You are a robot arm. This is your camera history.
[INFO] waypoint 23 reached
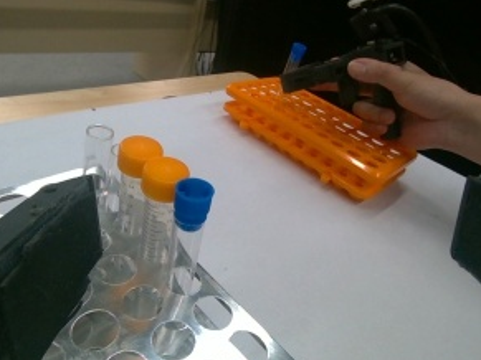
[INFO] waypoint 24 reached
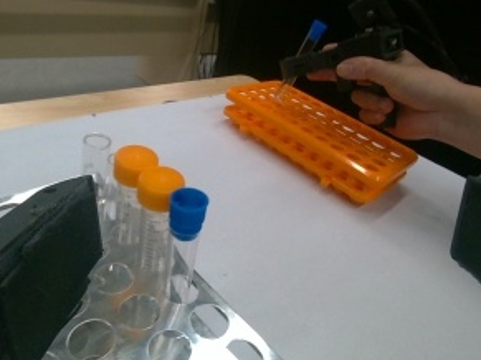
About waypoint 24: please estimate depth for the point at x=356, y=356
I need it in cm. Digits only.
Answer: 25.5
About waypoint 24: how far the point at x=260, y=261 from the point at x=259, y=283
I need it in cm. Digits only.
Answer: 2.4
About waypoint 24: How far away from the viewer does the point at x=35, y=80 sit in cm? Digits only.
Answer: 182.7
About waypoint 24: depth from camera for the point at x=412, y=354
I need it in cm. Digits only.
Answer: 26.6
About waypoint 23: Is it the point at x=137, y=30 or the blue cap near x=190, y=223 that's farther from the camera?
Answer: point at x=137, y=30
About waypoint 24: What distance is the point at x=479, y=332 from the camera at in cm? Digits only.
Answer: 29.7
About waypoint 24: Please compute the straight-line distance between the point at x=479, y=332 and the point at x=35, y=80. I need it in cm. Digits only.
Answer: 207.9
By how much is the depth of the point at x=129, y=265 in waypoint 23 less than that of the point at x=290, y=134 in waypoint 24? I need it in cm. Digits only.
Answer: 25.9
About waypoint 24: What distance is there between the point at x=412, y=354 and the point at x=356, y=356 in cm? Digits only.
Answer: 4.7
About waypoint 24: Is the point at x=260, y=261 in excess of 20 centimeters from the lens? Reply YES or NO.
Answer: YES
